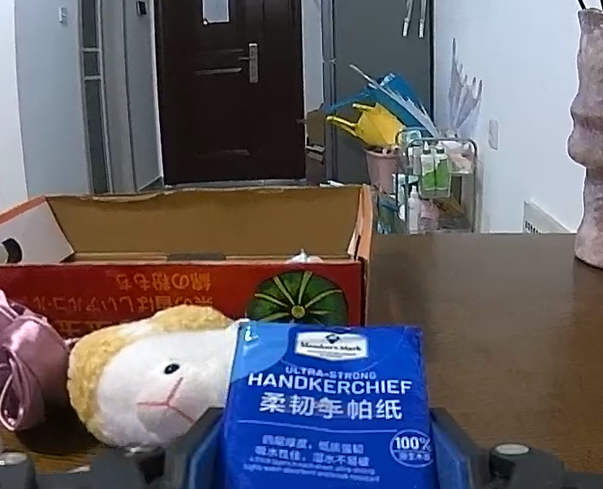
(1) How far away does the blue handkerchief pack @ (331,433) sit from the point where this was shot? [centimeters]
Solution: Around 12.4 cm.
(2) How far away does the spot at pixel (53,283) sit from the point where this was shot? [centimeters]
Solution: Around 35.5 cm.
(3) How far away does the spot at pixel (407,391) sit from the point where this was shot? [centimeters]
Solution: Around 13.4 cm.
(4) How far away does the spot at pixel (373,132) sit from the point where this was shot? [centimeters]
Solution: Around 265.7 cm.
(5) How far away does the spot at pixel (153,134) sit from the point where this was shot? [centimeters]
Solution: Around 472.5 cm.
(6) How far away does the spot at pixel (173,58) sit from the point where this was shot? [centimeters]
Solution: Around 466.2 cm.
